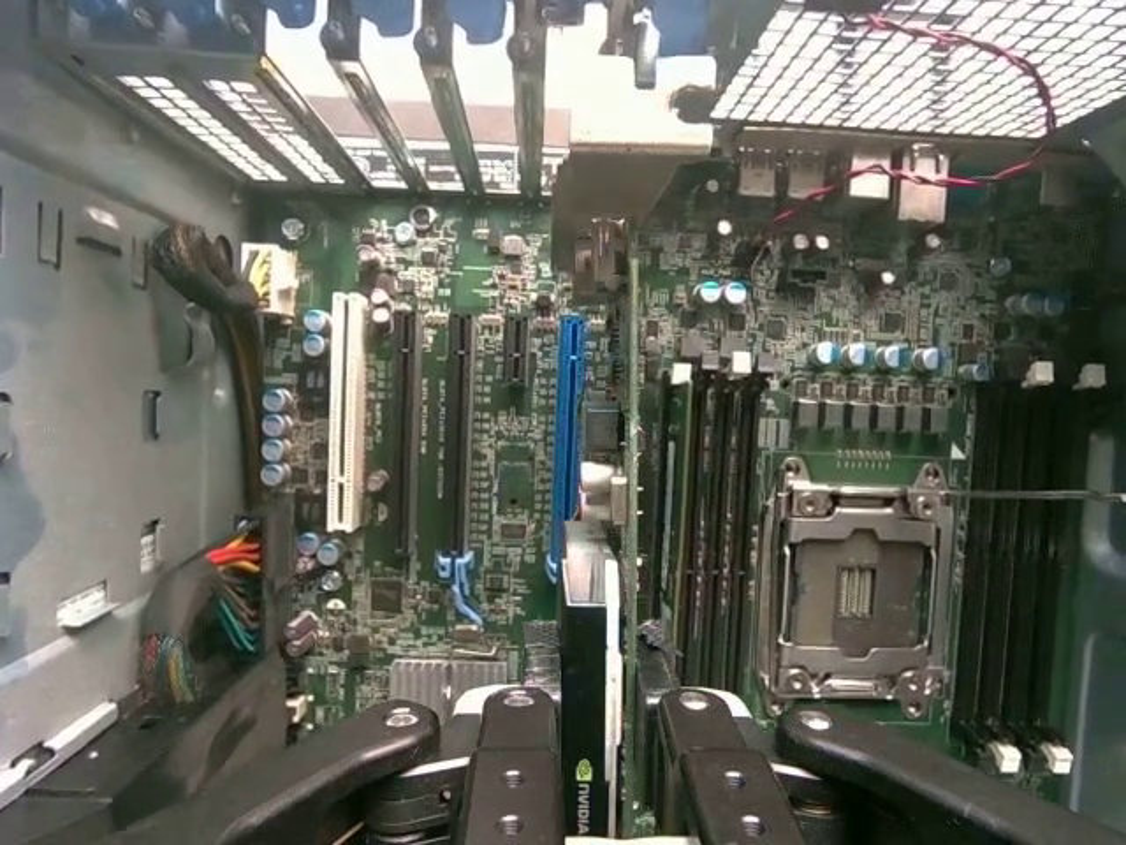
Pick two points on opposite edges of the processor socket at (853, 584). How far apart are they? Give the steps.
Physical size ≈ 8.3 cm
Edges: (848, 698), (859, 487)
Apparent size = √((859 - 848)² + (698 - 487)²) = 211 px
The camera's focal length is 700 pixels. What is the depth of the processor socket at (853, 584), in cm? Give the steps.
Depth = focal length · physical size / apparent size = 700 · 8.3 / 211 = 27.5 cm
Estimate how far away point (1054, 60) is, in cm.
17.4
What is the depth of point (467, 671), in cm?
26.5
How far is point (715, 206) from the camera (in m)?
0.259
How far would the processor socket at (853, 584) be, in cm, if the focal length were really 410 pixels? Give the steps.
Depth = focal length · physical size / apparent size = 410 · 8.3 / 211 = 16.1 cm
